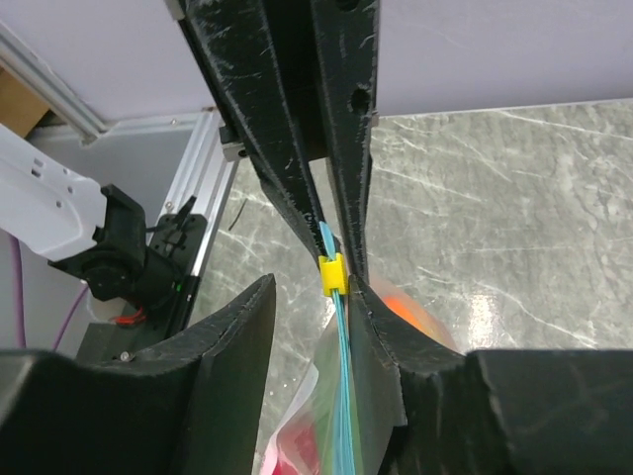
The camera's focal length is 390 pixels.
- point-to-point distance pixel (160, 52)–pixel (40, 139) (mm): 348
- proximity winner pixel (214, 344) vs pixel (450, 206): pixel (214, 344)
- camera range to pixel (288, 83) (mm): 148
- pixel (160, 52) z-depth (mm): 527
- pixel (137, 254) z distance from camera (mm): 368
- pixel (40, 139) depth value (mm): 699
